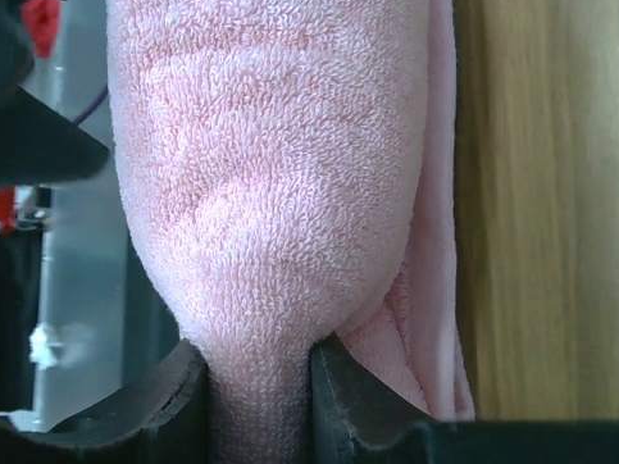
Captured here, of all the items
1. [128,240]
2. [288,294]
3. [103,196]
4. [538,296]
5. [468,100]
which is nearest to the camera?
[288,294]

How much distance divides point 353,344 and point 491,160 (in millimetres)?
61

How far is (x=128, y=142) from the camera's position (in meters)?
0.117

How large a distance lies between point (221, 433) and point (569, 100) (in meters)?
0.107

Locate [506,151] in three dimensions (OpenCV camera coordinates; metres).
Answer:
(0.050, -0.020, 0.133)

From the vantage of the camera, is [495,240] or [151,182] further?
[495,240]

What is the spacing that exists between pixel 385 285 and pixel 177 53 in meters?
0.071

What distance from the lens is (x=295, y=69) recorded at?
0.362 ft

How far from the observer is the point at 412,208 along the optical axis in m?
0.125

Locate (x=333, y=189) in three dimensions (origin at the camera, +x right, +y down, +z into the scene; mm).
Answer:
(5, -9, 108)

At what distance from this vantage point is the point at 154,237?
0.371ft

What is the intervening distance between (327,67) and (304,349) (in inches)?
2.38

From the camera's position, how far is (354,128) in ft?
0.366

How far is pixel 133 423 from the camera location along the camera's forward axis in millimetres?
71

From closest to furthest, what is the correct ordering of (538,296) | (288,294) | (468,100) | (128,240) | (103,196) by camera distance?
(288,294), (538,296), (468,100), (128,240), (103,196)

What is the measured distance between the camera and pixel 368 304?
12.0 centimetres

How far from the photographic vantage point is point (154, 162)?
11.2cm

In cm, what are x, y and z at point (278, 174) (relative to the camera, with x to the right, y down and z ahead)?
(-0.7, -1.2, 10.7)

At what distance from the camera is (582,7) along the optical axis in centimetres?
12.0

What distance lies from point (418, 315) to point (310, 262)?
0.045 m

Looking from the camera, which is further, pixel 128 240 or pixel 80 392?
pixel 80 392

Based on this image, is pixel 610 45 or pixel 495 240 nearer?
pixel 610 45
